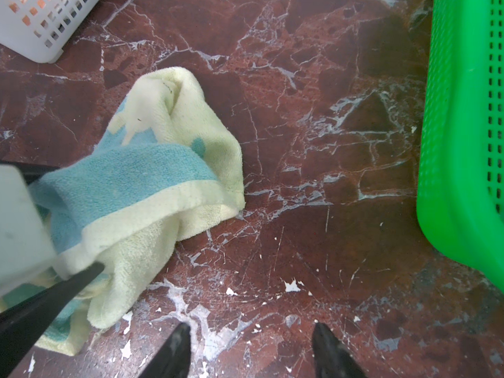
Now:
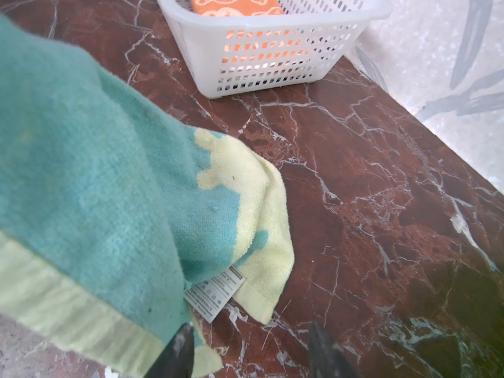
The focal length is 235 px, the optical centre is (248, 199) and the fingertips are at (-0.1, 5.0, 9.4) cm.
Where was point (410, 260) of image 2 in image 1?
[311, 58]
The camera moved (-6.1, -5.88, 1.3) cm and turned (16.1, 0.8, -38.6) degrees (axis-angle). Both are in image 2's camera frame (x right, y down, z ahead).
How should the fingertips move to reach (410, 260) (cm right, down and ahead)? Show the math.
In image 1: (311, 58)
Lens distortion: small, but non-square pixels can throw off triangulation
Depth by eye ≈ 24.2 cm
Right of the camera ≈ 16.7 cm
Down from the camera ≈ 5.9 cm
From the fingertips = (right, down, depth) - fingertips = (16.7, 5.9, 24.2) - (-0.1, 5.0, 9.4) = (16.8, 0.9, 14.8) cm
Would closing now pinch that exact spot? no
